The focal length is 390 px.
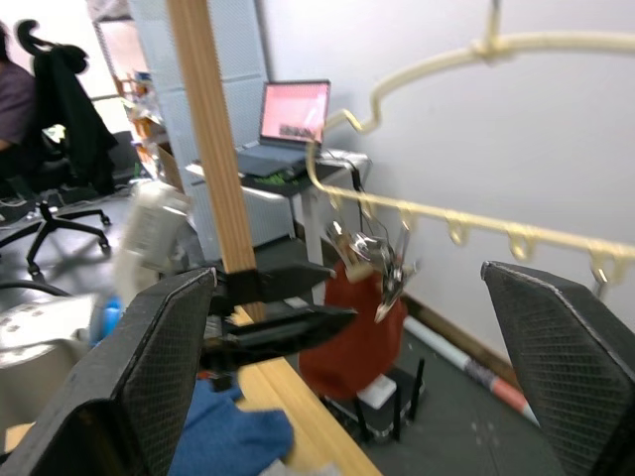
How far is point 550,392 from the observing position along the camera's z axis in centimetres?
7.7

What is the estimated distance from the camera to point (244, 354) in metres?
0.206

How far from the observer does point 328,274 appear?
10.26 inches

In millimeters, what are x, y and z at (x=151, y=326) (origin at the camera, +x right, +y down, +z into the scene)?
(-30, 16, 70)

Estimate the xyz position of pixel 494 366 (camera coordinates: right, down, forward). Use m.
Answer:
(0.572, 0.425, 1.257)

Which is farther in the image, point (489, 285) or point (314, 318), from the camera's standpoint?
point (314, 318)

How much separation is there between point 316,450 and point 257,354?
0.240 meters

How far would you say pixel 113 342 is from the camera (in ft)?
0.224

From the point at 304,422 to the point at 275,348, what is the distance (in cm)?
25.1

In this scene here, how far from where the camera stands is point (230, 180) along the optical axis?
0.512 meters

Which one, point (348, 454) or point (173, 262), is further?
point (348, 454)

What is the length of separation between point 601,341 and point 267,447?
0.394 m

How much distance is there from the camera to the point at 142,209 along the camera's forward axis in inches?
8.02

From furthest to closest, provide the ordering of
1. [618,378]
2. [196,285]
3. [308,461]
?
[308,461], [196,285], [618,378]

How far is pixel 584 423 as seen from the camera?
6.8 centimetres

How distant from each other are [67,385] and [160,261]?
0.160 metres

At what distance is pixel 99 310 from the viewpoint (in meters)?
0.244

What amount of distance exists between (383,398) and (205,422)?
2.634 feet

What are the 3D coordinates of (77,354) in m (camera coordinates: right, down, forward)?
(-0.140, 0.069, 0.222)

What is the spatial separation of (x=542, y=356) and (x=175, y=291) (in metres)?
0.078

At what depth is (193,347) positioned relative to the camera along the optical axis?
8.5 centimetres

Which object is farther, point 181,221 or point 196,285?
point 181,221

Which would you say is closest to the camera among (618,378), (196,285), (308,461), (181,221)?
(618,378)
